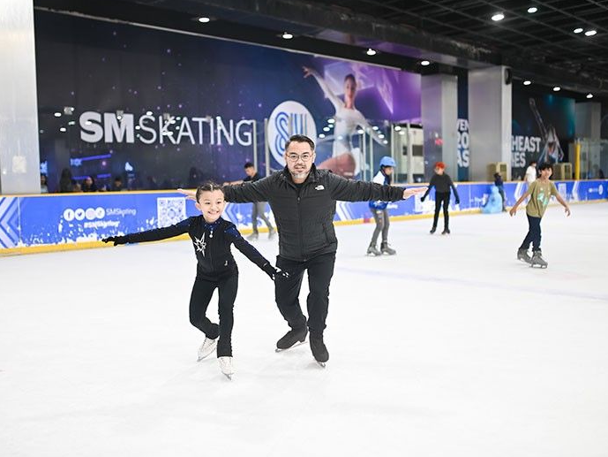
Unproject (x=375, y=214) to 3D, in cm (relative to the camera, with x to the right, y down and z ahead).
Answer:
(101, -20, 929)

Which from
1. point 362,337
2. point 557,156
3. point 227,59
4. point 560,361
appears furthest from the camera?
point 557,156

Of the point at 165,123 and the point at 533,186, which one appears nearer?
the point at 533,186

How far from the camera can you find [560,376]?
3601 mm

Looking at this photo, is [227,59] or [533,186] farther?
[227,59]

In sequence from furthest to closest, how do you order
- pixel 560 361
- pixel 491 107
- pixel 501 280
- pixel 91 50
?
pixel 491 107
pixel 91 50
pixel 501 280
pixel 560 361

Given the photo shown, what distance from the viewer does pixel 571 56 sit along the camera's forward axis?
2312cm

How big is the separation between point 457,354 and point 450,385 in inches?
26.4

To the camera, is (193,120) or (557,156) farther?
(557,156)

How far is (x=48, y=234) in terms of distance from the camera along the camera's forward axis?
10520 millimetres

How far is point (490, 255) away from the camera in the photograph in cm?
936

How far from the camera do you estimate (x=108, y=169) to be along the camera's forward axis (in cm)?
1444

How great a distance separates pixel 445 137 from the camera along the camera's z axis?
22.2m

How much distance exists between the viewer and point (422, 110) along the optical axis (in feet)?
74.2

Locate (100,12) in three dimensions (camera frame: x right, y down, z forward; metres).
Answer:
(-4.44, -4.69, 14.15)

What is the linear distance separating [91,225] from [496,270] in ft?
22.2

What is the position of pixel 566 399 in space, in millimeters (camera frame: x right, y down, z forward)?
(1278, 832, 3195)

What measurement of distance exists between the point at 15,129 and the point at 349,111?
37.4 feet

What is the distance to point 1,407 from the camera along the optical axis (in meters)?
3.16

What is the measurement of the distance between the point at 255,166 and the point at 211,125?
1.62 metres

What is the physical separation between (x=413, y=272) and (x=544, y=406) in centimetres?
463

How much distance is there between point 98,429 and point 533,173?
21.5 m

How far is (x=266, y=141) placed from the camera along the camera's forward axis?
15.5 metres
